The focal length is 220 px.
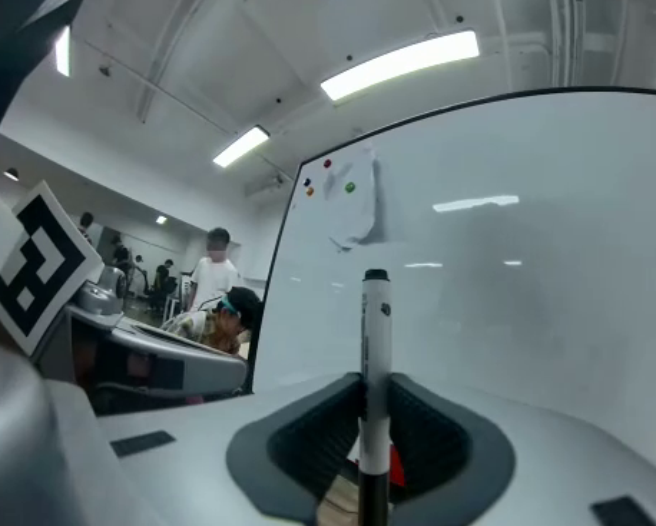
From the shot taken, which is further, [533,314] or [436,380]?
[436,380]

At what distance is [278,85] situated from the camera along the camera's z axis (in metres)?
2.15

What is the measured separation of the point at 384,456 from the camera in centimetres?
9.1

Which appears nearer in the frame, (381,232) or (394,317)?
(394,317)

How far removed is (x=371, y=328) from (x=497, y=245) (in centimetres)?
33.5

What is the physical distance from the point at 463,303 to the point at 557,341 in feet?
0.55

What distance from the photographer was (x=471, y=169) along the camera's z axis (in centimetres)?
36.7

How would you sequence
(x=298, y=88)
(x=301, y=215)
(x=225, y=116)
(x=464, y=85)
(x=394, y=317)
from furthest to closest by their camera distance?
(x=225, y=116), (x=298, y=88), (x=464, y=85), (x=301, y=215), (x=394, y=317)

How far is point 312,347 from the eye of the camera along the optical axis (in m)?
0.54

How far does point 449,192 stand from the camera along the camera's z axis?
0.39m

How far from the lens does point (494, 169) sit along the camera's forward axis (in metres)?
0.33

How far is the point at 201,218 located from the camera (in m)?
3.88

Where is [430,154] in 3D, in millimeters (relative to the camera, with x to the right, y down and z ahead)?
(237, -268, 451)

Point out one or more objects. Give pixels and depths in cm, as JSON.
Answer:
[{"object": "whiteboard marker", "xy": [374, 389], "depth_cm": 10.1}]

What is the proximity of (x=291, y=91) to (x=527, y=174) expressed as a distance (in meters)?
2.79

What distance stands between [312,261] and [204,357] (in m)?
0.50

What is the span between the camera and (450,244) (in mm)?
364

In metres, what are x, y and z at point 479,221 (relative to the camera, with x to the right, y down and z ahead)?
(0.276, -0.080, 0.334)
